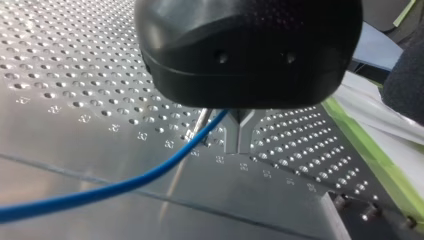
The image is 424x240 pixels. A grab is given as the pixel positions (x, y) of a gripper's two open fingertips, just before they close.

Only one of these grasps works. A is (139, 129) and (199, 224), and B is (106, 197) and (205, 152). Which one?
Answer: B

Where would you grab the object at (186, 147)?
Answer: [[103, 196], [205, 151]]

